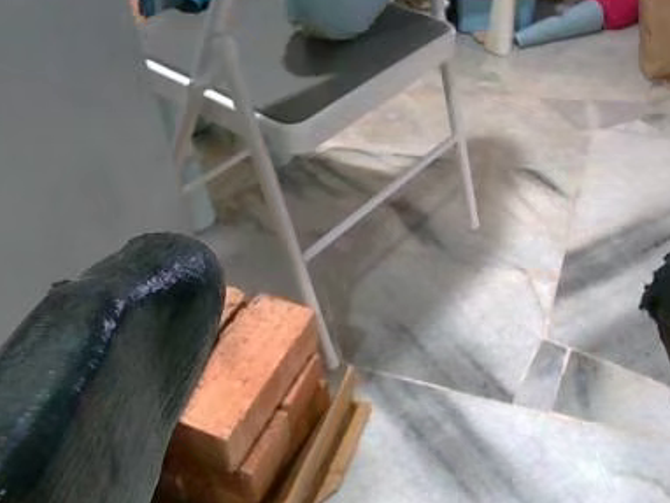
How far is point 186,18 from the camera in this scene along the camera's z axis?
1052mm

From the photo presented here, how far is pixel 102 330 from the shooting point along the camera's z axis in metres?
0.07

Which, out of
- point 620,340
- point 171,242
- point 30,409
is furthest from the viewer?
point 620,340

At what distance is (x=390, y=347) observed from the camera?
1.08 m

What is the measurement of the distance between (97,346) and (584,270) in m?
1.20

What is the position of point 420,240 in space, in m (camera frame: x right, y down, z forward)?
(0.153, -0.020, 1.270)

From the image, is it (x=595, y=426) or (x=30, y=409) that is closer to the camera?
(x=30, y=409)

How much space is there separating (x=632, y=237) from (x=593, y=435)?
0.44 metres

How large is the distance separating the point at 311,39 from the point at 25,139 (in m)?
0.57

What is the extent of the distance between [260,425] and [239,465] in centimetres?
4.9

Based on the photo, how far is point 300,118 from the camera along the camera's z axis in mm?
856

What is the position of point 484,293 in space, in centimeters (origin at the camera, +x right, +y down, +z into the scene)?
(24.6, 6.8, 115.8)

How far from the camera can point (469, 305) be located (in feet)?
3.74

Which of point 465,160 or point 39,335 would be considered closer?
point 39,335

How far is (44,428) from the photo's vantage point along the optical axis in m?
0.06

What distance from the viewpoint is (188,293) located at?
91mm

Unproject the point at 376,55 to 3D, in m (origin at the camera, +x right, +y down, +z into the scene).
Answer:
(0.057, -0.269, 0.964)

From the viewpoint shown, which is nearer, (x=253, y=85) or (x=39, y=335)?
(x=39, y=335)

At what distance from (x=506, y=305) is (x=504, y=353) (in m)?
0.10

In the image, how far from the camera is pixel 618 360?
1.04 meters

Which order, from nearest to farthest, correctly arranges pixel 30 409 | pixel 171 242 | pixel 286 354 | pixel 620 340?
pixel 30 409 < pixel 171 242 < pixel 286 354 < pixel 620 340

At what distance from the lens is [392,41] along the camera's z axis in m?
0.99

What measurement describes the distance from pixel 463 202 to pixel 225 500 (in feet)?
2.41
